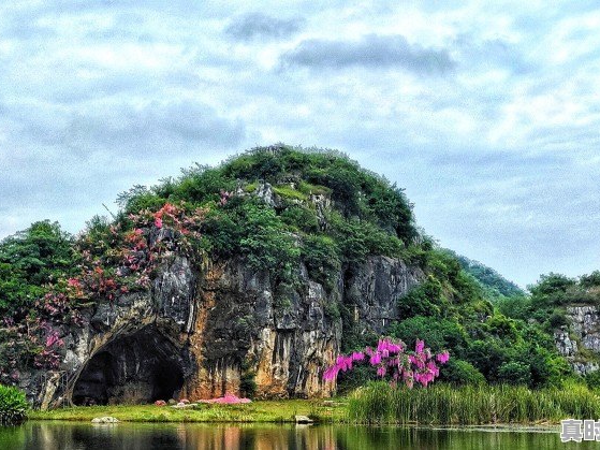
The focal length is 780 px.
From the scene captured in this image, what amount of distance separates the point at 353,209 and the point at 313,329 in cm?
1488

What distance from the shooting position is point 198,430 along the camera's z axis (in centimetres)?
2822

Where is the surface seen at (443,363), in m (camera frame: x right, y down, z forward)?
(8.70, 8.37, 47.01)

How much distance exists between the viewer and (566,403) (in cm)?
3046

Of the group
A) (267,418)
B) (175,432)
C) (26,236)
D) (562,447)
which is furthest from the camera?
(26,236)

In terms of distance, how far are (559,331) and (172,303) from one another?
158ft

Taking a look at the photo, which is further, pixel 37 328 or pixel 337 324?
pixel 337 324

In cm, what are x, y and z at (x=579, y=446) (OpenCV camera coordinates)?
(779, 617, 2163)

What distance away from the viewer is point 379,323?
50980mm

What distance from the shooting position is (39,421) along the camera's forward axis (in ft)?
104

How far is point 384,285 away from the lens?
52222 millimetres

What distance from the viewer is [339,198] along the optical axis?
56334mm

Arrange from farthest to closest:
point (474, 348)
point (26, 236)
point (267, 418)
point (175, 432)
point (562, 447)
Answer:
1. point (474, 348)
2. point (26, 236)
3. point (267, 418)
4. point (175, 432)
5. point (562, 447)

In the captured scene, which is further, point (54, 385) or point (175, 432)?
point (54, 385)

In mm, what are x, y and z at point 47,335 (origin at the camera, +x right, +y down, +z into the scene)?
(-11681, 5121, 36332)

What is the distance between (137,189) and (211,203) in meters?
4.97

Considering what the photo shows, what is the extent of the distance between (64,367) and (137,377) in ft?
21.1

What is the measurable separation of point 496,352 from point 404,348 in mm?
7393

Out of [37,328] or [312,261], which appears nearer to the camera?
[37,328]

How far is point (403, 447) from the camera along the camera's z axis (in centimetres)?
2145

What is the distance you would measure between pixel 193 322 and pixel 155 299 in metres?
3.00

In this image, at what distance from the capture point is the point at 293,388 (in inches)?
1711

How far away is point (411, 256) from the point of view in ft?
188
